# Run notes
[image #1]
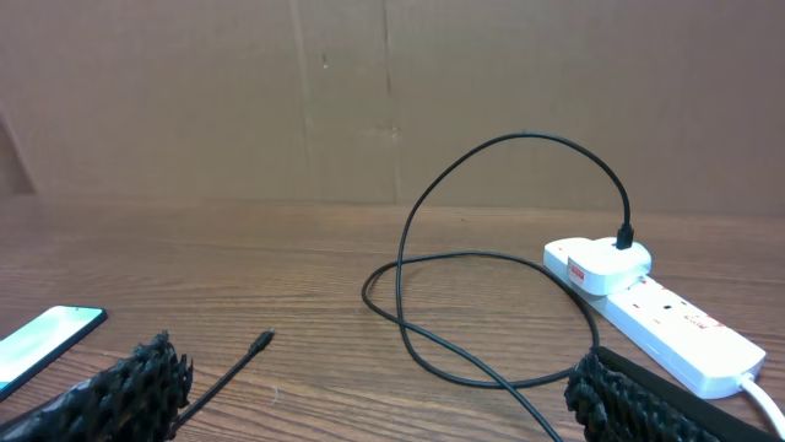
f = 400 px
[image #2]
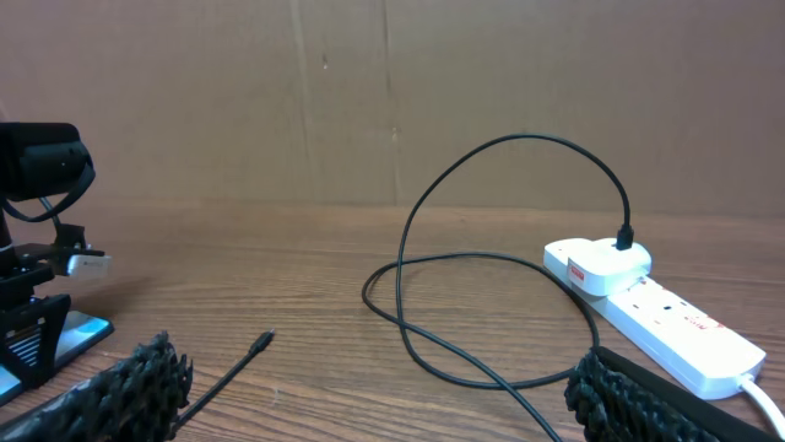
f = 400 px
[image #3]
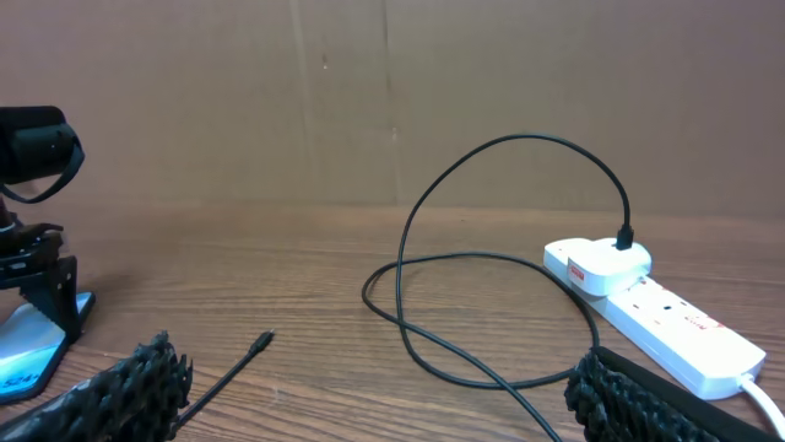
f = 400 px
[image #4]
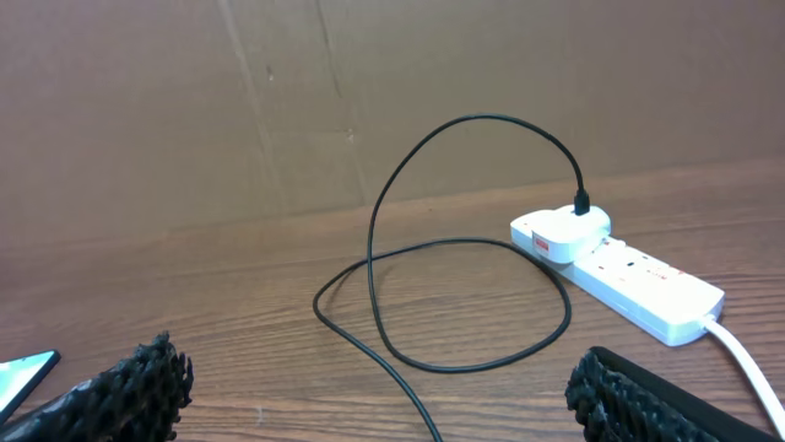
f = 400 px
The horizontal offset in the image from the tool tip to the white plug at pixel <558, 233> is 15.7cm to the right.
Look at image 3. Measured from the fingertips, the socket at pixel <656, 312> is 33.6cm away.
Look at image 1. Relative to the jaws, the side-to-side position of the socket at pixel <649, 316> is 22.0cm to the right.
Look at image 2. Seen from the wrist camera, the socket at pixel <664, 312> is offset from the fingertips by 23.3cm to the right.
